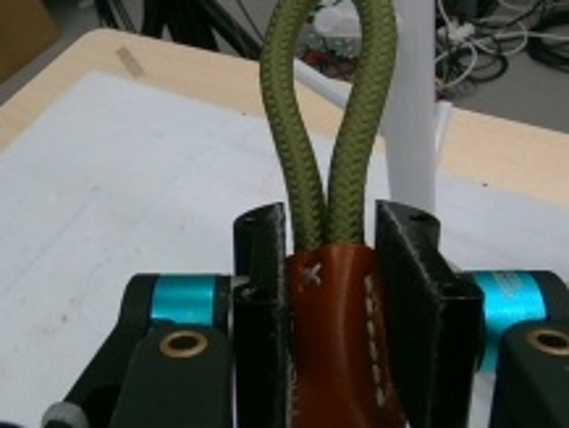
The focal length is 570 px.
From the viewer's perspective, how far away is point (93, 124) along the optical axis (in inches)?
19.80

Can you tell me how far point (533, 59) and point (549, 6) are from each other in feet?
0.566

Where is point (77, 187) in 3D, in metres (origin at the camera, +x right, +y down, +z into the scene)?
(-0.167, -0.021, 0.455)

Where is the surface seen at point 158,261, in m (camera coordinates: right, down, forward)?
(-0.086, 0.033, 0.389)

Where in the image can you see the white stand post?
(407,35)

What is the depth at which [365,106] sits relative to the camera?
0.103m

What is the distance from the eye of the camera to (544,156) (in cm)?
39.8

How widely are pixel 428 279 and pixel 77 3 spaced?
7.334 ft

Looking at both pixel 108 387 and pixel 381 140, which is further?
pixel 381 140

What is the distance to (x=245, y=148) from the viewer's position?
442 mm

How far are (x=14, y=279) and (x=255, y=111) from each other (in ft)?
0.757

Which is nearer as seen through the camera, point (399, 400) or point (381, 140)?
point (399, 400)

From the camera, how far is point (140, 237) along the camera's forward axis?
0.407 meters

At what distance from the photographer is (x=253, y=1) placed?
1.863 meters

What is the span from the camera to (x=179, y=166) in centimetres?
44.5

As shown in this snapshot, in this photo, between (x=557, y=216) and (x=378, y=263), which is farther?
(x=557, y=216)

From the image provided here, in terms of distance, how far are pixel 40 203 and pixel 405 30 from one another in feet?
1.171

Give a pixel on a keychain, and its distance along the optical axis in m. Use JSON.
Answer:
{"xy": [334, 350], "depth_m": 0.089}

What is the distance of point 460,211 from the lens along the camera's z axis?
364 mm
